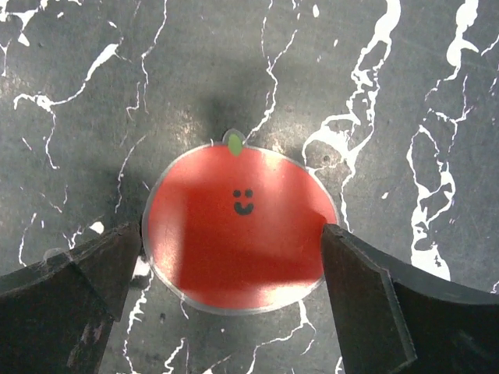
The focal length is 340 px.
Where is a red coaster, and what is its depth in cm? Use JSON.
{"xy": [238, 212], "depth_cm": 14.6}
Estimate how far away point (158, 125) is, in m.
0.145
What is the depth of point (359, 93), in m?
0.146
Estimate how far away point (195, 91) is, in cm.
14.4
